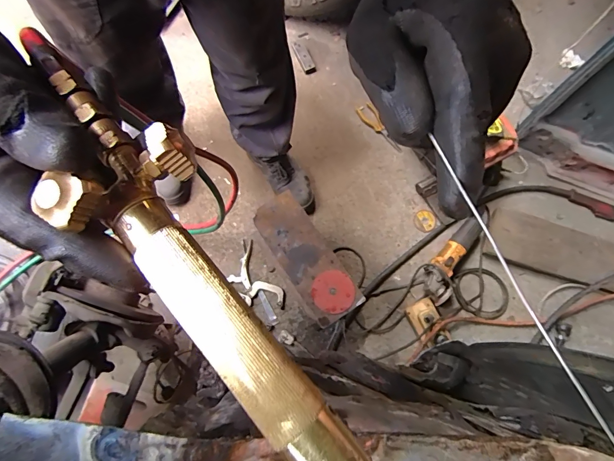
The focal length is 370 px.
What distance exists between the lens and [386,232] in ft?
3.885

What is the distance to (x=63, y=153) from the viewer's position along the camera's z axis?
137 millimetres

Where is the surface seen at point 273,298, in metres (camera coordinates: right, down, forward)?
(-0.102, 0.205, 1.112)

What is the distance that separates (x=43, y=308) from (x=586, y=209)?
148.5cm

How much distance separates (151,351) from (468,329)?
924 mm

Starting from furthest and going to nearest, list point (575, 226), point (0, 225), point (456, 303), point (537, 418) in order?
point (575, 226), point (456, 303), point (537, 418), point (0, 225)

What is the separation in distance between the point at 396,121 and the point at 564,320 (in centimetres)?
127.6

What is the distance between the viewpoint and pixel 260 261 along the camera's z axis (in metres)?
1.131

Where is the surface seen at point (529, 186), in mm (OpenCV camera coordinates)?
(730, -146, 1262)

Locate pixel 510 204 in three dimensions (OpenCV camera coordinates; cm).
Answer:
(65.0, -8.4, 122.1)

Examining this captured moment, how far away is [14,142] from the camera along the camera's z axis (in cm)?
14.5

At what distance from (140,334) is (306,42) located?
3.596 ft

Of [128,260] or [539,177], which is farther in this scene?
[539,177]

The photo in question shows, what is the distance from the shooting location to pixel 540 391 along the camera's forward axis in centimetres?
39.6

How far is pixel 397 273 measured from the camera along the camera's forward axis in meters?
1.154

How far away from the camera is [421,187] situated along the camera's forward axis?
1.211 metres

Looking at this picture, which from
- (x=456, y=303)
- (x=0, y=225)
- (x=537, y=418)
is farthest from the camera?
(x=456, y=303)

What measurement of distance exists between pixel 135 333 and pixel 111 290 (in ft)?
0.314

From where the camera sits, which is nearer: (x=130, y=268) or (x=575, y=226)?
(x=130, y=268)

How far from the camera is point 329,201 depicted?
118.3 centimetres

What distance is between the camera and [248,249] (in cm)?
114.4

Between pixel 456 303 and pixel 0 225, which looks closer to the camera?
pixel 0 225
